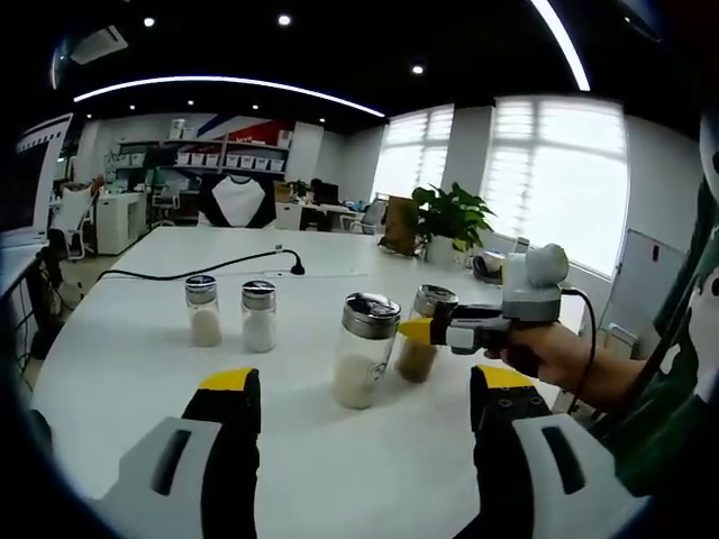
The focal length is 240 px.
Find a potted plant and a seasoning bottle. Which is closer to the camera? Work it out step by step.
Potted plant: at (453, 216), depth ≈ 90.0 cm
Seasoning bottle: at (371, 314), depth ≈ 19.6 cm
Depths: 19.6 < 90.0
Closer to the camera: seasoning bottle
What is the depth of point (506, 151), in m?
2.09
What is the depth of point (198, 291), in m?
0.23
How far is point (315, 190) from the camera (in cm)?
329.0
